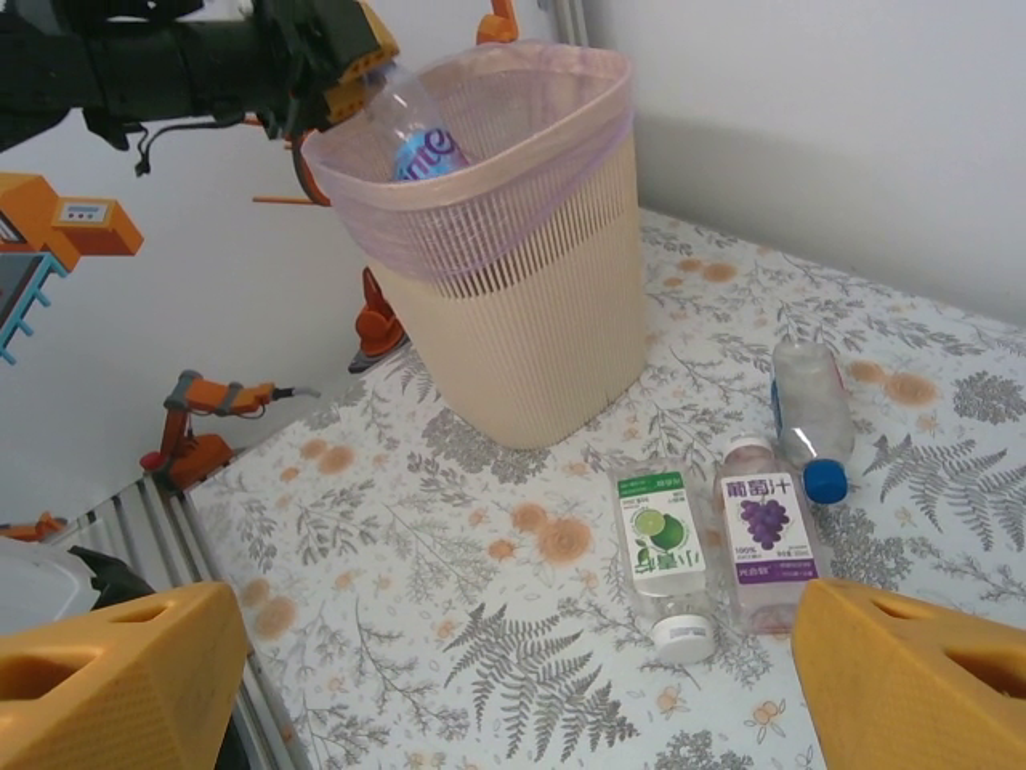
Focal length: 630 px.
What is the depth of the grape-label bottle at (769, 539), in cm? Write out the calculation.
Physical size ≈ 15.1 cm
Endpoints: (748, 436), (788, 629)
Size in pixels = √((788 - 748)² + (629 - 436)²) = 197 px
Distance = focal length · physical size / size in pixels = 630 · 15.1 / 197 = 48.3 cm
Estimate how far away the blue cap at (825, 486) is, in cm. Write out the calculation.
Physical size ≈ 3.4 cm
Endpoints: (825, 459), (825, 504)
Size in pixels = 504 - 459 = 45 px
Distance = focal length · physical size / size in pixels = 630 · 3.4 / 45 = 47.6 cm
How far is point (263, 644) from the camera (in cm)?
54.2
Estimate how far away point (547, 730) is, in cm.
43.4
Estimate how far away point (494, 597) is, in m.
0.519
